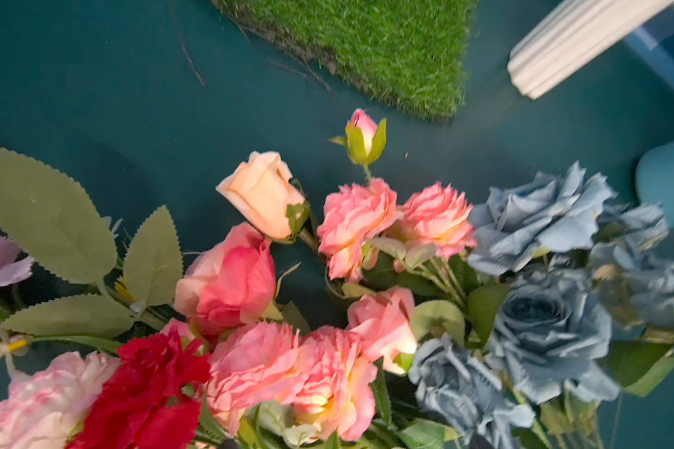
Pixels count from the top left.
If the arm swaps the places of the pink bloom at (359,209) and the red carnation at (144,416), which way does the red carnation at (144,416) travel in the image, left or right?
=> right
Viewing this image upside down (turned, not mirrored), which side of the red carnation at (144,416) is the pink bloom at (359,209) on, left or right?
=> left
Which statement about distance from the camera is false: the red carnation at (144,416) is nearer or the pink bloom at (359,209) is nearer?
=> the pink bloom is nearer
Counting pixel rows from the top of the image, which of the red carnation at (144,416) or the pink bloom at (359,209) has the lower row index?
=> the pink bloom
